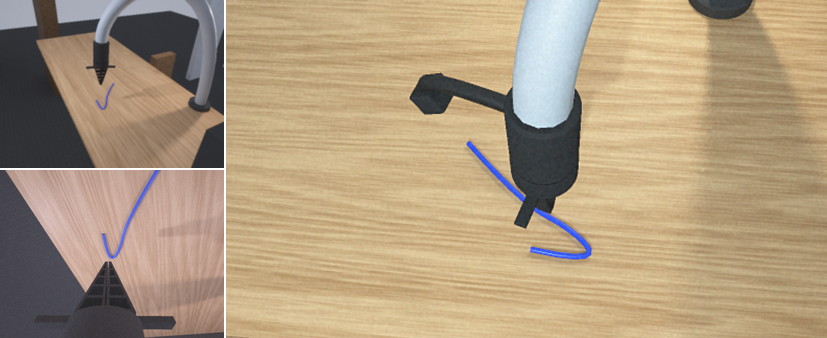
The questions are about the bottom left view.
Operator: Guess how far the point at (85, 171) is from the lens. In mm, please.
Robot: Close to 174 mm.
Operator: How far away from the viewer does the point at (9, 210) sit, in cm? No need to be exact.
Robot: Roughly 110 cm.
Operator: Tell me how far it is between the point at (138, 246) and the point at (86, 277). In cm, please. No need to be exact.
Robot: Around 18 cm, point to point.
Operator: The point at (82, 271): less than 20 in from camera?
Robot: Yep
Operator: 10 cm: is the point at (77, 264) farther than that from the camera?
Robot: Yep
